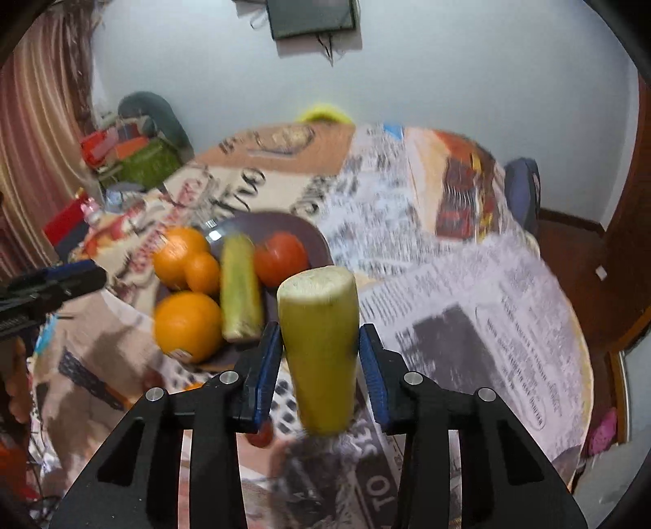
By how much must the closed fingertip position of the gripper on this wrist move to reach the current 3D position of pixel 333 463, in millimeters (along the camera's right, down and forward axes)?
(9, 97, 7)

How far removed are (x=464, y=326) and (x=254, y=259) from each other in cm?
19.2

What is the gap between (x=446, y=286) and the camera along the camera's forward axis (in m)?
0.215

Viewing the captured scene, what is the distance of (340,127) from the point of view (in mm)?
512

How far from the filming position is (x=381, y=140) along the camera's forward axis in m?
0.440

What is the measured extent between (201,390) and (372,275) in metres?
0.193

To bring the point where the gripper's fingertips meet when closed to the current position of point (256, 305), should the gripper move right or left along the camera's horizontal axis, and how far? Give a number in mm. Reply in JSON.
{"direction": "left", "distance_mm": 49}

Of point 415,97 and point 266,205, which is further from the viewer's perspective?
point 415,97

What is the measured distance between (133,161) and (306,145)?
3.978ft

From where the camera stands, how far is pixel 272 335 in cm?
10.3

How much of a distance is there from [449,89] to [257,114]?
38.99 inches

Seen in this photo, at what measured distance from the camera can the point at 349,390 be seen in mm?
118

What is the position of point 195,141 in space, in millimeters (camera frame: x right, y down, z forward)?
(-776, -811, 1309)

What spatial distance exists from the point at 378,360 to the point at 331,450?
4.34 inches

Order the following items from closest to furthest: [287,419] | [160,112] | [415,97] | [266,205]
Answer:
[287,419] → [266,205] → [415,97] → [160,112]

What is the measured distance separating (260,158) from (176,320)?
39.3cm

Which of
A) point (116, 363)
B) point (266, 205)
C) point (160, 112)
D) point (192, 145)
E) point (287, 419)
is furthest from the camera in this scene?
point (192, 145)

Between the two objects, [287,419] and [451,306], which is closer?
[287,419]

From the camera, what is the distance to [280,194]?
0.383 meters

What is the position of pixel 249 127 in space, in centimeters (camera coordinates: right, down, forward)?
(-38.0, -79.4, 120.9)

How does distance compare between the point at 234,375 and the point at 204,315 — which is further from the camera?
the point at 204,315

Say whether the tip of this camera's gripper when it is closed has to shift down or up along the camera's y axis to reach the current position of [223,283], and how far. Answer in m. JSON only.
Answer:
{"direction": "up", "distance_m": 0.025}

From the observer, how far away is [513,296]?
19.3cm

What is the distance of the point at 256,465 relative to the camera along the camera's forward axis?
0.438 ft

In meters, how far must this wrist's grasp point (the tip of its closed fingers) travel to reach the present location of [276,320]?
0.092

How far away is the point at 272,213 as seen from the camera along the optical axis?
0.284 metres

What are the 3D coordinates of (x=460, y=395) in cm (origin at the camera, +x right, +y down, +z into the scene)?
(4.7, 4.1, 6.6)
